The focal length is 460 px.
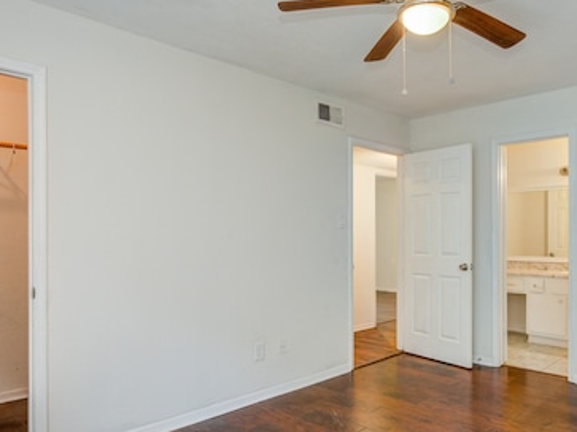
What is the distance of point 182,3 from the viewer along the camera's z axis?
2.61m

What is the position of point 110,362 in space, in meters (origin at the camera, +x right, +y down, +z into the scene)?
(-1.01, 0.86, 2.84)

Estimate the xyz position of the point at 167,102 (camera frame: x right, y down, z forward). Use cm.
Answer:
(-73, -71, 312)

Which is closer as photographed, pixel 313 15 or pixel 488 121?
pixel 313 15

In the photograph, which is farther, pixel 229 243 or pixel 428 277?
pixel 428 277

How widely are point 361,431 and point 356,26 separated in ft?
8.07

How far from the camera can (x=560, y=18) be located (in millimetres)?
2444

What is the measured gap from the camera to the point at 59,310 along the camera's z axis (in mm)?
2693

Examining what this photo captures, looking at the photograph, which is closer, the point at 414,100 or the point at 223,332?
the point at 223,332

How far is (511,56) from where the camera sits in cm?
298

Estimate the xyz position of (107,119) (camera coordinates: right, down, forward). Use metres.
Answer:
(-1.01, -0.55, 2.89)

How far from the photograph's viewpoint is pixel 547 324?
453 cm

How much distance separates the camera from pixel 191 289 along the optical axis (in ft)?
10.4

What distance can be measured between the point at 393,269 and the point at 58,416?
22.8ft

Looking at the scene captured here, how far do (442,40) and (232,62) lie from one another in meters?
1.45

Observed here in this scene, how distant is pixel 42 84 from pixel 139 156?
587 millimetres

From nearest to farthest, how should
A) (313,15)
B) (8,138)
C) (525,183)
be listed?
(313,15) → (8,138) → (525,183)

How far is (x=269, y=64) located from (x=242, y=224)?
1.15 m

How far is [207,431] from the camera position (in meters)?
3.00

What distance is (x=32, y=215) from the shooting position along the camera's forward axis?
266cm

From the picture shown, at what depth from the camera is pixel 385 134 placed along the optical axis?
4509mm

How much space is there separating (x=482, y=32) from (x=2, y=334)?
3.83 meters

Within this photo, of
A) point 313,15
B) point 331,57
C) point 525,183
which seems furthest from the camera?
point 525,183
